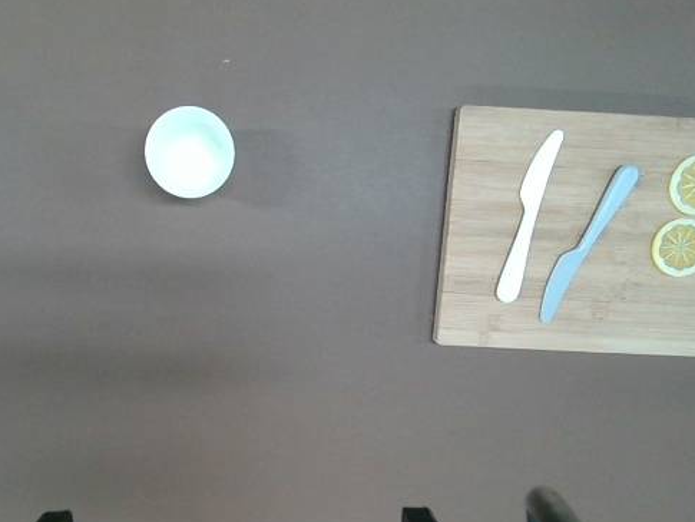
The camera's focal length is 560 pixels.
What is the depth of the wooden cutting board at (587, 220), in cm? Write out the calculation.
Real size ~ 23.8 cm
Edges: (581, 351), (592, 113)
Size in pixels = sqrt((592 - 581)**2 + (351 - 113)**2) = 238 px
Depth = focal length * real size / size in pixels = 560 * 23.8 / 238 = 56.0 cm
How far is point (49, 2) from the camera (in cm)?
52.4
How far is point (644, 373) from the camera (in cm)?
59.3
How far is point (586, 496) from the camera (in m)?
0.618
